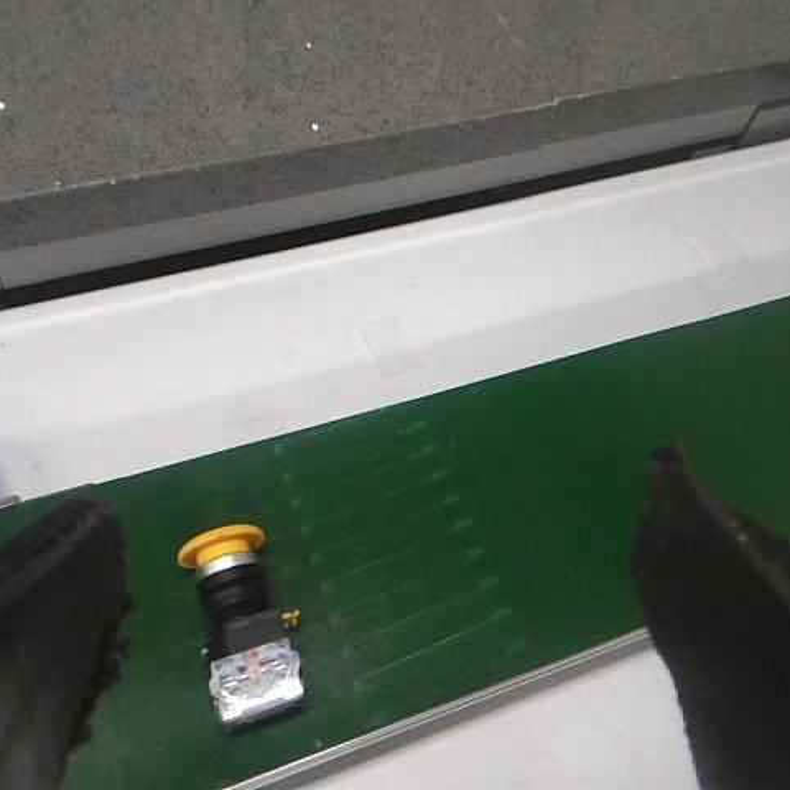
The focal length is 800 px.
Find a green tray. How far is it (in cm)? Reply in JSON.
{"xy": [451, 527], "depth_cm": 39.7}
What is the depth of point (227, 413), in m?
0.49
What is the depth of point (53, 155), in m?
0.47
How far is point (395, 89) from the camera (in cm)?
54.1
